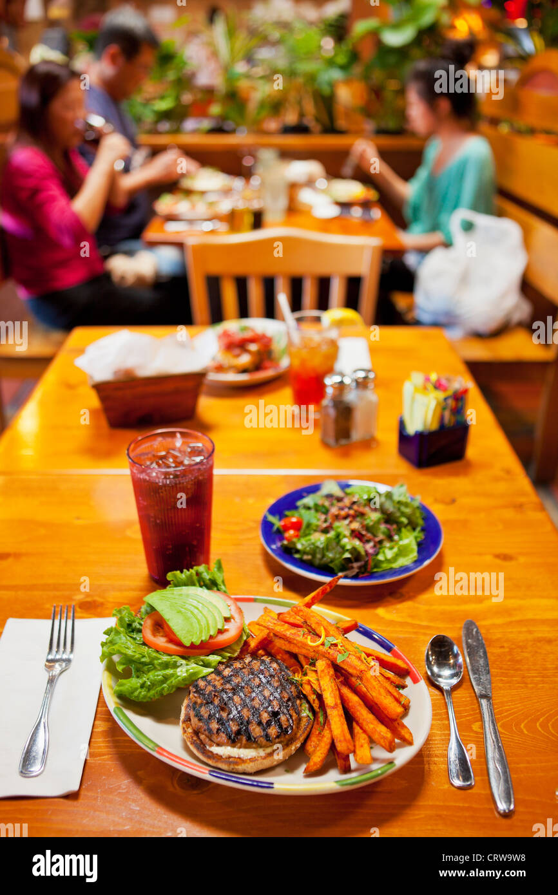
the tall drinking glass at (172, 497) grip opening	7 centimeters
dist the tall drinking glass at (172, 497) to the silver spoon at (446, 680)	28 centimeters
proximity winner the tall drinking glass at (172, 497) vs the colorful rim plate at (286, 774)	the colorful rim plate
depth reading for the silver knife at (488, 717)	79 centimeters
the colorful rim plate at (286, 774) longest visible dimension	22 centimeters
